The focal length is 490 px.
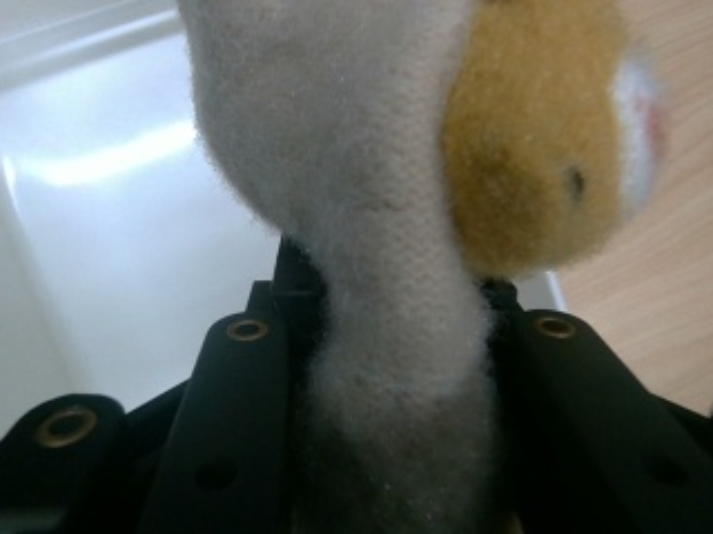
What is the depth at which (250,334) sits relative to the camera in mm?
80

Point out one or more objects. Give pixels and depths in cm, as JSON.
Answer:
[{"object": "soft plush toy", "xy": [402, 201], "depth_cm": 6.7}]

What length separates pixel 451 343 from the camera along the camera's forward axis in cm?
7.2

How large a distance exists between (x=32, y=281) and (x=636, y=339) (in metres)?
0.325

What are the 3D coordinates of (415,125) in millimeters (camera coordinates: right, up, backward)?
(8, 19, -65)

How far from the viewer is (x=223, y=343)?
7.4 centimetres

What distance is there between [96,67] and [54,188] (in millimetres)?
64

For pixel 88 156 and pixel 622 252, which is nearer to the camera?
pixel 88 156

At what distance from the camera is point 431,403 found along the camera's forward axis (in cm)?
7.1

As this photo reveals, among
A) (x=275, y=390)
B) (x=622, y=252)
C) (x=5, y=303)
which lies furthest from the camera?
(x=622, y=252)

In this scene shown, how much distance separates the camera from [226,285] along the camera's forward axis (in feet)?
0.791

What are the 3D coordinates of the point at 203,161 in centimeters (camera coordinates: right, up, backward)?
(-7.8, 5.4, -24.3)

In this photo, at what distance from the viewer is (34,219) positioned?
0.229 m

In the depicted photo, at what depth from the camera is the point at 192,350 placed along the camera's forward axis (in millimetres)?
237

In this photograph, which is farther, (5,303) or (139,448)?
(5,303)

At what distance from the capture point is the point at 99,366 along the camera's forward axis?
23.0cm
